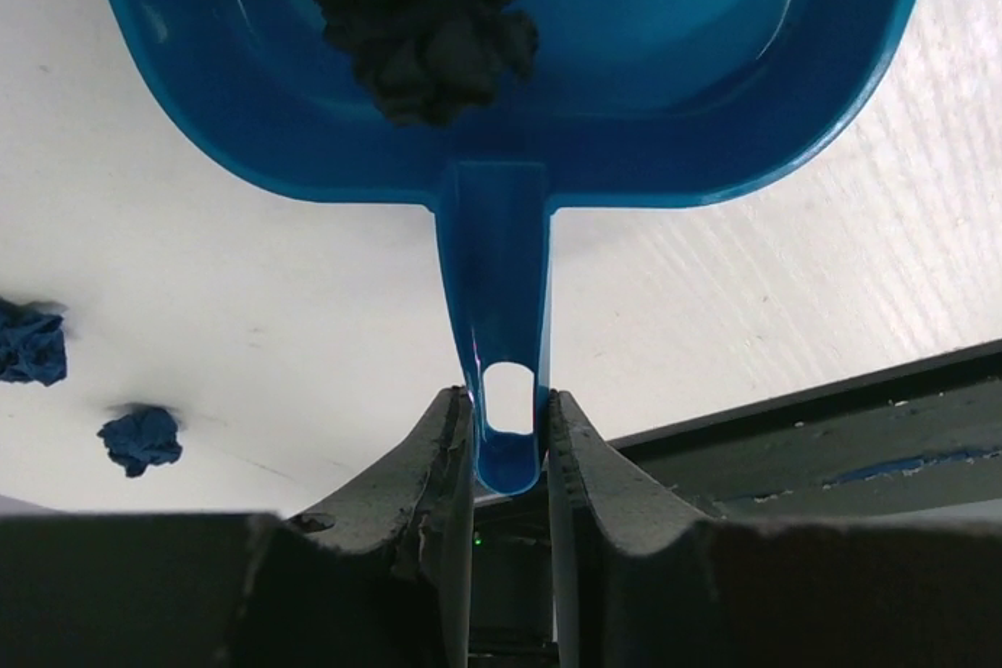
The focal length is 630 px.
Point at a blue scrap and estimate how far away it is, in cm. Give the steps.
Location: (139, 435)
Opposite edges: (109, 457), (177, 425)
Size in pixels = √((177 - 109)² + (457 - 425)²) = 75 px
Real size ≈ 3.4 cm
Depth = focal length × real size / size in pixels = 630 × 3.4 / 75 = 28.6 cm
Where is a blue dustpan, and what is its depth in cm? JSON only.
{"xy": [710, 70], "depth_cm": 12.1}
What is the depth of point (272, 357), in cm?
24.6
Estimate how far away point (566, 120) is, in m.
0.126
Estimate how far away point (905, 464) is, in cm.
29.7
